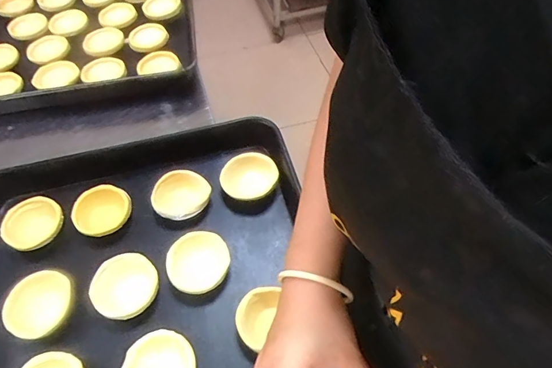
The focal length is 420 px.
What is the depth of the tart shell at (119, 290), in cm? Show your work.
Opposite edges: (88, 288), (159, 288)
True span: about 7.7 cm
Span in pixels = 159 - 88 = 71 px
Distance from the camera = focal length * true span / span in pixels = 420 * 7.7 / 71 = 45.5 cm
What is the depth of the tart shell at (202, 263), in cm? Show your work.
Opposite edges: (165, 262), (230, 262)
True span: about 7.4 cm
Span in pixels = 230 - 165 = 65 px
Distance from the camera = focal length * true span / span in pixels = 420 * 7.4 / 65 = 47.8 cm
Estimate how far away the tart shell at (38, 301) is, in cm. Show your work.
Opposite edges: (2, 304), (74, 304)
True span: about 7.6 cm
Span in pixels = 74 - 2 = 72 px
Distance from the camera = focal length * true span / span in pixels = 420 * 7.6 / 72 = 44.3 cm
